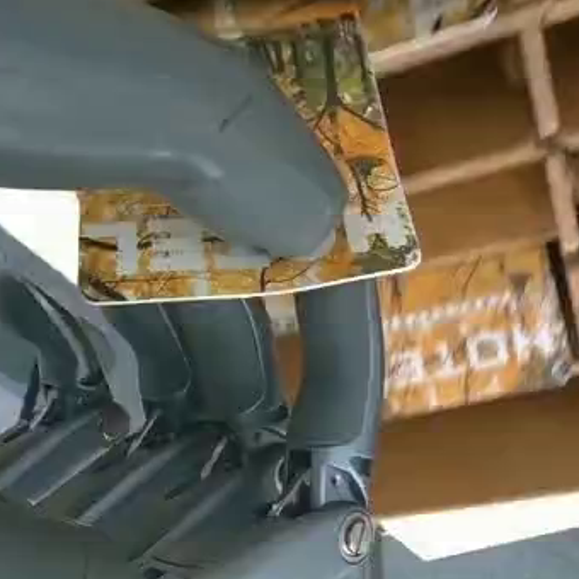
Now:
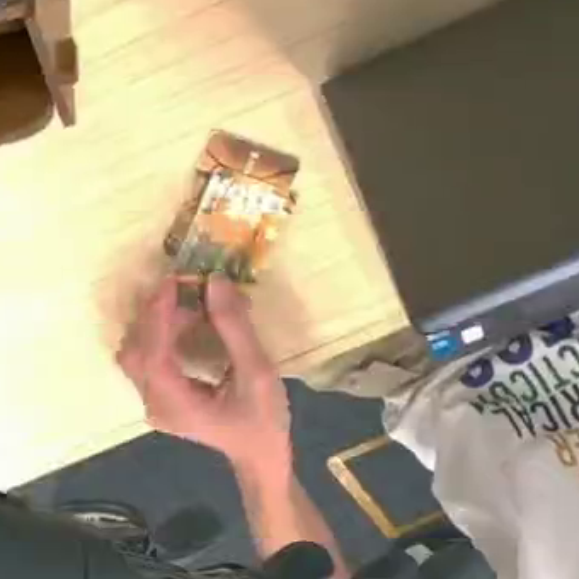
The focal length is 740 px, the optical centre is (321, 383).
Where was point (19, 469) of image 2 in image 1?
[482, 538]
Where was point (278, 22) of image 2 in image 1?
out of view
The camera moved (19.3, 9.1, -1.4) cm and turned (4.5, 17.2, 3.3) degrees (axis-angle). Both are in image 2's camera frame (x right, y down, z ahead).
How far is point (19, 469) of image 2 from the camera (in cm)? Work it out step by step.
Same point in image 1: (482, 538)
Lens distortion: small
Without the rotation = (482, 538) rotated by (-4.5, -17.2, -3.3) degrees = (268, 593)
Disparity in x = 268 - 19 = 249 px
Pixels from centre = 268 - 321 = -53 px
Depth = (focal length * move right - pixels from centre * move ahead) / disparity = (740 * 19.3 - (-53) * (-1.4)) / 249 = (14282 - 74.2) / 249 = 14207.8 / 249 = 57.1 cm
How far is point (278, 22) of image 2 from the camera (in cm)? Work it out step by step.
Same point in image 1: out of view, so can't triangulate
Estimated depth ~ 35.1 cm
